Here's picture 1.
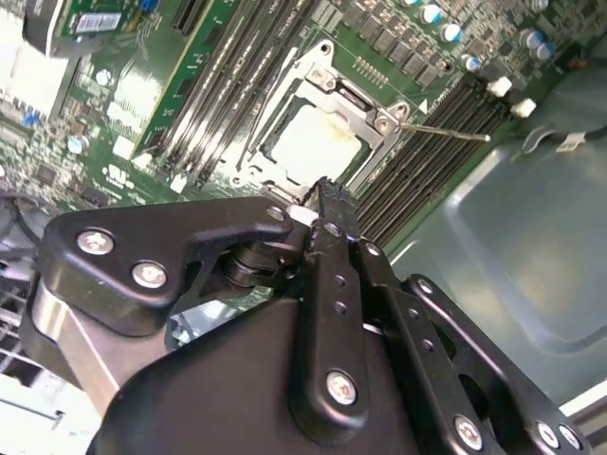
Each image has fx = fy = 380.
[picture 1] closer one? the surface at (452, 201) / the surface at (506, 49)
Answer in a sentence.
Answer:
That's the surface at (506, 49).
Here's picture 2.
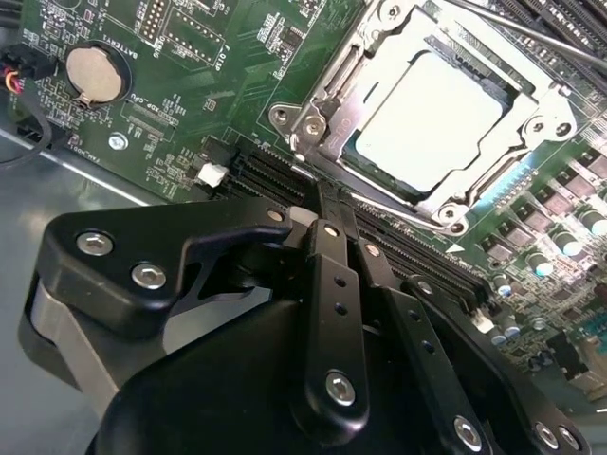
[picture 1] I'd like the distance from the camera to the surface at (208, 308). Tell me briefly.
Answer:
Roughly 314 millimeters.
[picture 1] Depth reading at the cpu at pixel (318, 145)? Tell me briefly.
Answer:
Somewhere near 222 millimeters.
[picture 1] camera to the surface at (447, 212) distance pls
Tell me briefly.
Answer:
Somewhere near 243 millimeters.
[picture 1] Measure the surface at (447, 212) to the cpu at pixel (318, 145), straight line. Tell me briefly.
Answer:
approx 95 millimeters
